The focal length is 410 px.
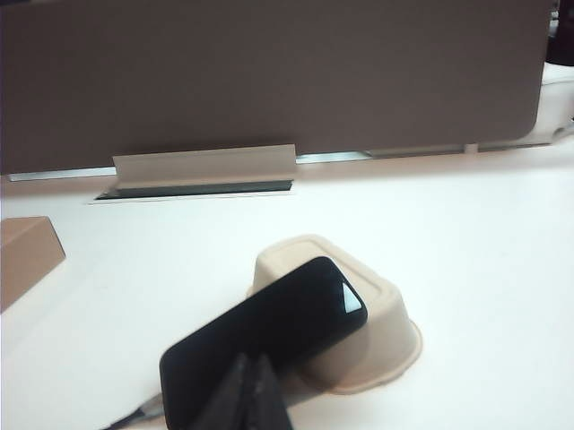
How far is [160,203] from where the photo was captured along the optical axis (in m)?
0.702

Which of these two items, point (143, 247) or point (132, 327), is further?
point (143, 247)

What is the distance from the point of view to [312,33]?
2.178ft

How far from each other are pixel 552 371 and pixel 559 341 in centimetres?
3.5

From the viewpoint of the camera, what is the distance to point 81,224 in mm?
660

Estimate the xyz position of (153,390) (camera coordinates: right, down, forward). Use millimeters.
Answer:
(-112, 143, 333)

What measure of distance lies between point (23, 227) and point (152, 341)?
10.10 inches

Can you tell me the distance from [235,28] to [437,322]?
556 mm

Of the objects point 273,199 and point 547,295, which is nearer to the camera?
point 547,295

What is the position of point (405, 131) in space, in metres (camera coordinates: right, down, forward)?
(0.203, -0.148, 0.730)

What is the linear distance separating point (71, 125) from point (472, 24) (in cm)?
75.0

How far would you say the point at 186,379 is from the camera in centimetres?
30.5

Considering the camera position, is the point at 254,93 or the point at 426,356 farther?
the point at 254,93

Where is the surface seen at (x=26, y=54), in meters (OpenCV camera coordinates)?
(-0.492, -0.296, 0.755)

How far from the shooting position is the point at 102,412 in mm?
319

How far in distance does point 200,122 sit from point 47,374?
0.519 m

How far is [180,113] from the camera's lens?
0.769 m

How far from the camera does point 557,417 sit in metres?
0.271

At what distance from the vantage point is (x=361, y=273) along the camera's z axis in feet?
1.193

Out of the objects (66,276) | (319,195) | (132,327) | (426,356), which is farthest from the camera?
(319,195)

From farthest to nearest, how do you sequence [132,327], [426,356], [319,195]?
1. [319,195]
2. [132,327]
3. [426,356]

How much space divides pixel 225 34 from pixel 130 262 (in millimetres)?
405

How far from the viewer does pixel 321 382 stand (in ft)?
1.042
